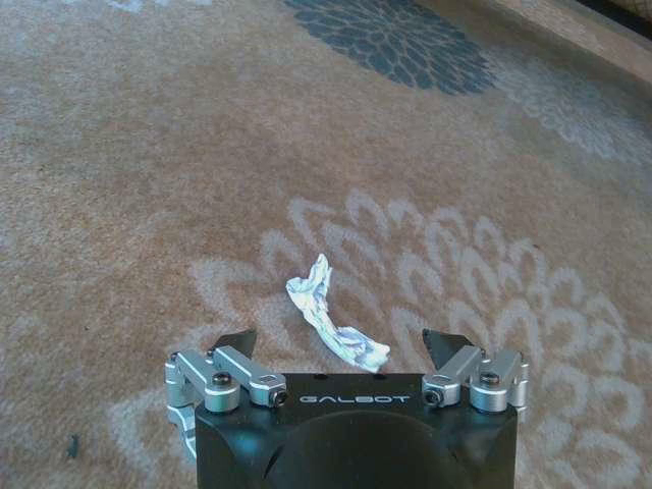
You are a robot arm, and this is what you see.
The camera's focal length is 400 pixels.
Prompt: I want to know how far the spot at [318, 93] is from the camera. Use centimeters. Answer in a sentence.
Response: Looking through the camera, the spot at [318, 93] is about 44.9 centimeters away.

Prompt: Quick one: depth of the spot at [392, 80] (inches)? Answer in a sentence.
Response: The z-distance from the camera to the spot at [392, 80] is 20.8 inches.

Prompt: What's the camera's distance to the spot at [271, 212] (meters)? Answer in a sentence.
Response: From the lens, the spot at [271, 212] is about 0.314 meters away.

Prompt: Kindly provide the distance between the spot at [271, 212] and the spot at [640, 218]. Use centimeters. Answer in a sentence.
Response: A straight line from the spot at [271, 212] to the spot at [640, 218] would be 48.9 centimeters long.

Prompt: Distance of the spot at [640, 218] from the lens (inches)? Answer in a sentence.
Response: From the viewpoint of this photo, the spot at [640, 218] is 20.0 inches away.

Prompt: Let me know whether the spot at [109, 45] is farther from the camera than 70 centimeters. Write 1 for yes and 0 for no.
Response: 0

